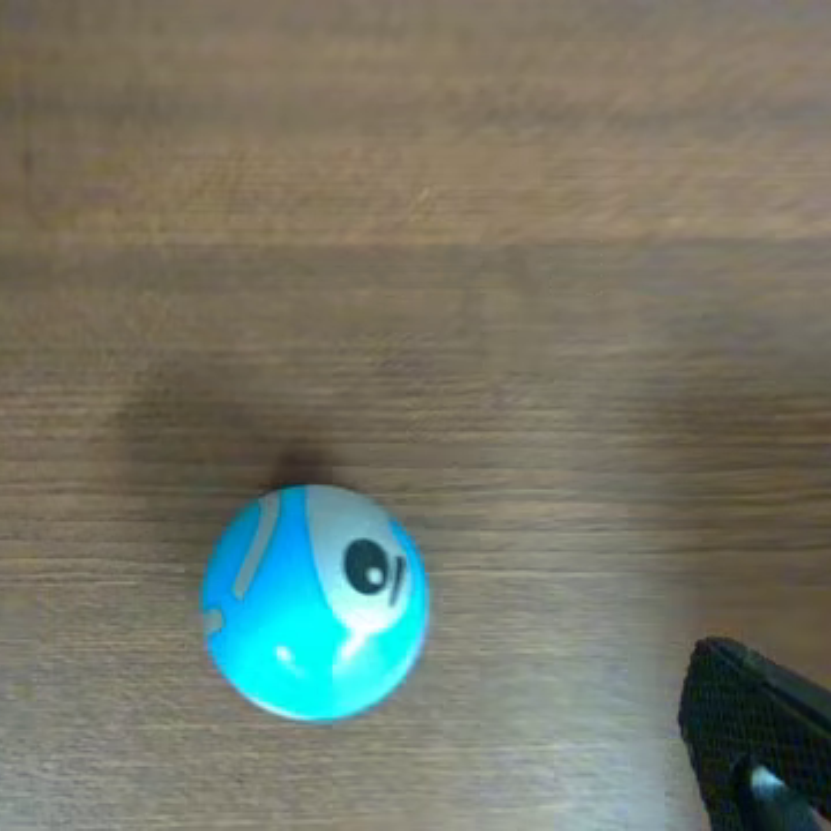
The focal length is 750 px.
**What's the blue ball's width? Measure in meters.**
A gripper closing on the blue ball needs an opening of about 0.057 metres.

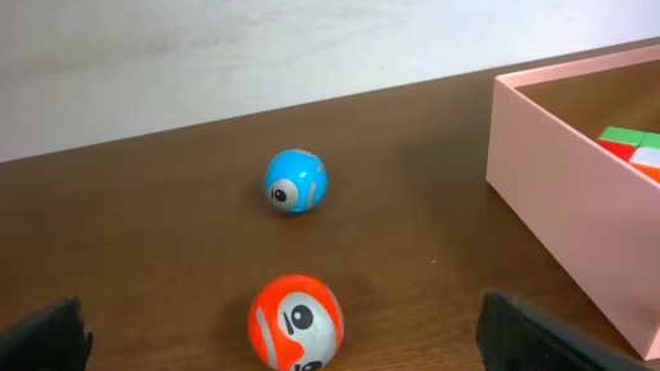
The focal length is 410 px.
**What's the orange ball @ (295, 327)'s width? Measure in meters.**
A gripper closing on the orange ball @ (295, 327) needs an opening of about 0.055 metres.

